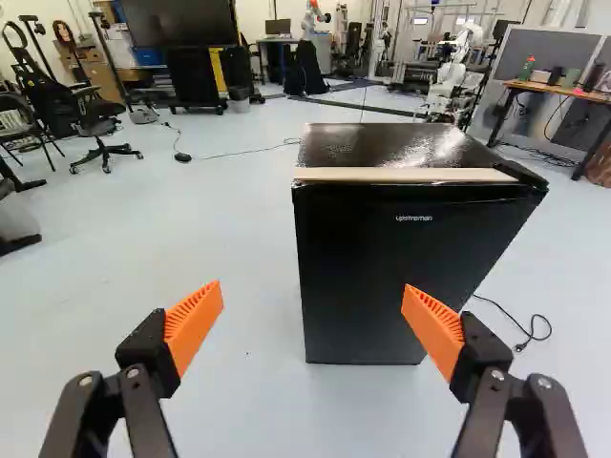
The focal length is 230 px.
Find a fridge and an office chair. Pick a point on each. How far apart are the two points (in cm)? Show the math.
Fridge: at (390, 267), depth ≈ 54.4 cm
Office chair: at (100, 129), depth ≈ 195.7 cm
Gap in the image plane ≈ 233.3 cm
Depth gap = 195.7 - 54.4 = 141.3 cm
Total distance = √(gap in the image plane² + depth gap²) = √(233.3² + 141.3²) = 272.8 cm
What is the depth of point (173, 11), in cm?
261.6
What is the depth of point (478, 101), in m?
2.863
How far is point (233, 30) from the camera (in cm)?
271.2
